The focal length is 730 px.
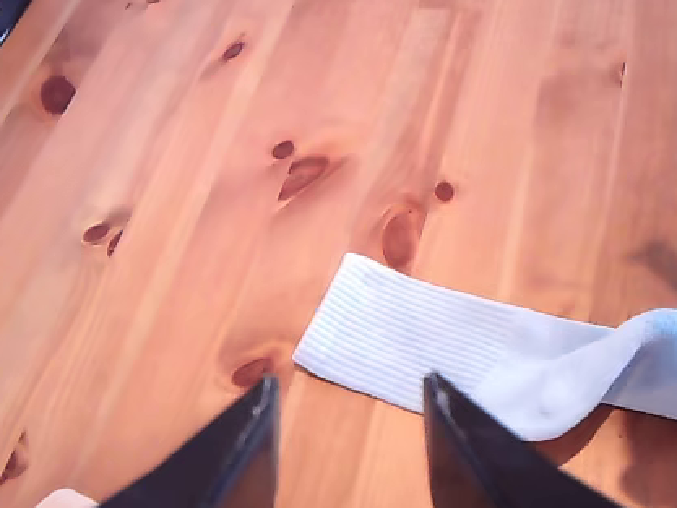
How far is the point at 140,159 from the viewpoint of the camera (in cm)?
48.5

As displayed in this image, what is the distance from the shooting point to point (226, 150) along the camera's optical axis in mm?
473

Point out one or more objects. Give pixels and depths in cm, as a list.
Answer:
- flat blue sock (478, 353): 36.3 cm
- table (283, 36): 51.7 cm

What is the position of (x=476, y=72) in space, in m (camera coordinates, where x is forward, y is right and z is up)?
(0.463, 0.087, 0.115)

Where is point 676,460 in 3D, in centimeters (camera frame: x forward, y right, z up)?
(32.6, 14.7, -9.0)

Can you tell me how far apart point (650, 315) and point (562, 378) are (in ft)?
0.15

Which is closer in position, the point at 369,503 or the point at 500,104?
the point at 369,503

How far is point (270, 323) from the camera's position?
1.317 ft

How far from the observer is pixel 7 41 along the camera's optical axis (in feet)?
1.90

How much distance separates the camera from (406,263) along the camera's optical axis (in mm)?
403

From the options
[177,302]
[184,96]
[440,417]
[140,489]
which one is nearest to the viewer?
[140,489]

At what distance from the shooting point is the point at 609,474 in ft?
1.08

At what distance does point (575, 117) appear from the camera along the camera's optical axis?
1.411 ft

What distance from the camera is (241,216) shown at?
1.455 ft

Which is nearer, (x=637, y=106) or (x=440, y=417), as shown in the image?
(x=440, y=417)

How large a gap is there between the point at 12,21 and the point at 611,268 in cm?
49.1

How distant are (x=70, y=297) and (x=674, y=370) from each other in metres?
0.33

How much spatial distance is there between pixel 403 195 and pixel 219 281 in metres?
0.12
